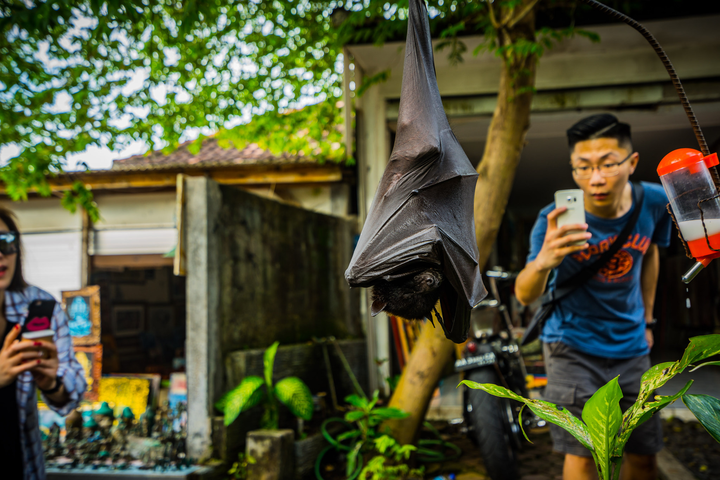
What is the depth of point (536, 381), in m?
4.293
